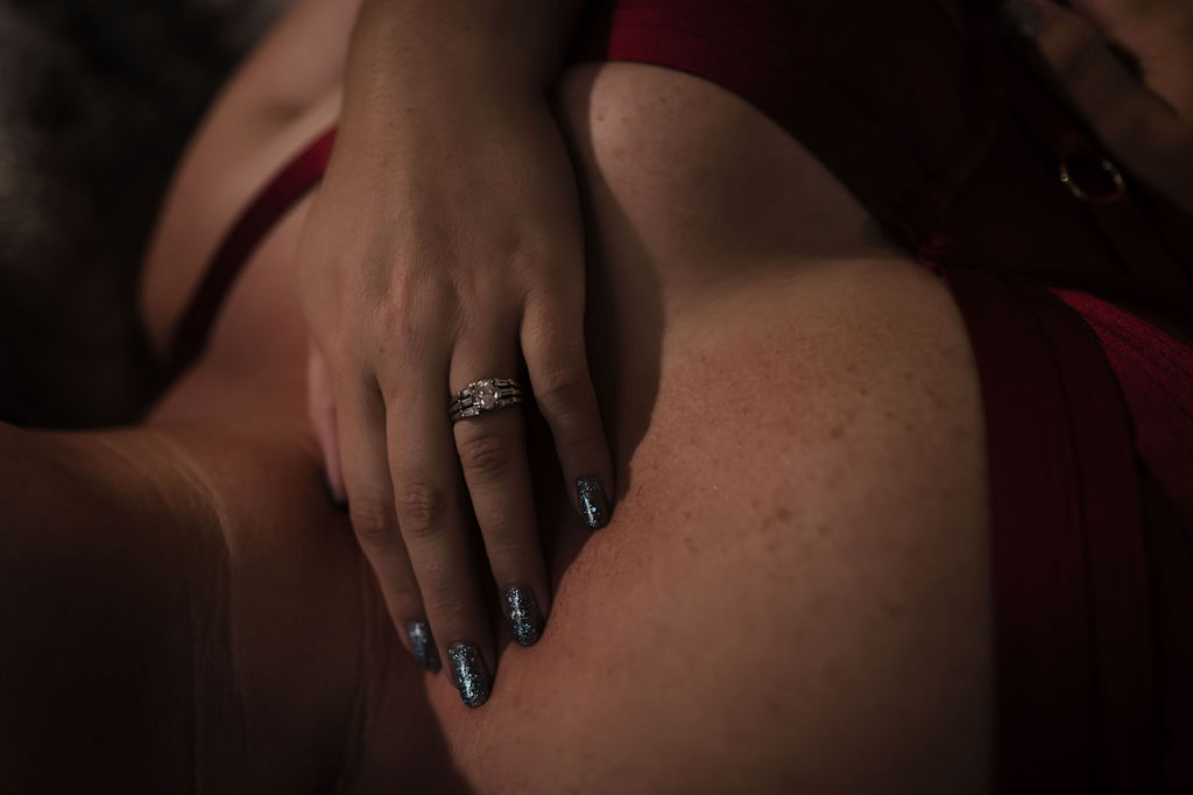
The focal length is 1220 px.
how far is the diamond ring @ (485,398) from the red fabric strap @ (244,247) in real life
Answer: 6.7 inches.
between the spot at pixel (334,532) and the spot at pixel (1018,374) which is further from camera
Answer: The spot at pixel (334,532).
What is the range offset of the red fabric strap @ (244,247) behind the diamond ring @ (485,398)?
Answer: 5.2 inches.
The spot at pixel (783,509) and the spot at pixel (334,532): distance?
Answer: 4.9 inches.
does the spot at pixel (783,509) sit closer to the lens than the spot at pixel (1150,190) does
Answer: Yes.
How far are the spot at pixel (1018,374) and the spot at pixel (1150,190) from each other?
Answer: 4.1 inches.
